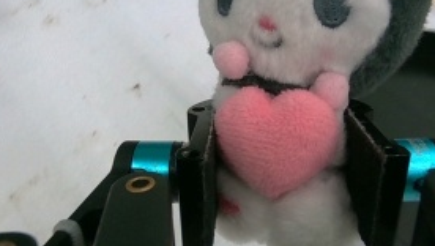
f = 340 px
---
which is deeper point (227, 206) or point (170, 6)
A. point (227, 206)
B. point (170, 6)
B.
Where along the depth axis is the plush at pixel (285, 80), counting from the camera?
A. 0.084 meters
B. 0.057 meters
A.
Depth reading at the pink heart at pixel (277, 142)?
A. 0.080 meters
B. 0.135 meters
A.
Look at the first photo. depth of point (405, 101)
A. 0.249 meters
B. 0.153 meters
A.
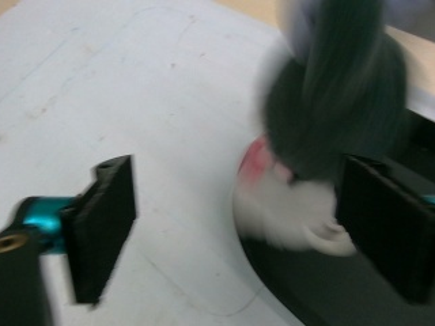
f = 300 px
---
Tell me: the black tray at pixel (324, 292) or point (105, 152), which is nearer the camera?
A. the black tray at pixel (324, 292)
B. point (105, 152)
A.
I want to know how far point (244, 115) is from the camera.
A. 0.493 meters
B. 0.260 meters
B.
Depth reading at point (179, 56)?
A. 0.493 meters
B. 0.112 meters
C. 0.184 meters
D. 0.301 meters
D.
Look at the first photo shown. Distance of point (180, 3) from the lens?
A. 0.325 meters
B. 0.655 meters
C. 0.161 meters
A.
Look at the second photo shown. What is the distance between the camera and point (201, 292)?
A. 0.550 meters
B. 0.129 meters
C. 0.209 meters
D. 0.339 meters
C.
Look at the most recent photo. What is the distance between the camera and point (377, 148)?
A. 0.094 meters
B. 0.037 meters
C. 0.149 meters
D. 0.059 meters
C.
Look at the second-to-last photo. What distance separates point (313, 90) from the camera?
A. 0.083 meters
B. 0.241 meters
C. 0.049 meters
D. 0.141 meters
A.
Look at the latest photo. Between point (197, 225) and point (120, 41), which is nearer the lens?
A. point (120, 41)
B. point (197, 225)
B.
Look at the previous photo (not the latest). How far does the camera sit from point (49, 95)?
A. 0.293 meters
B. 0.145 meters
A.
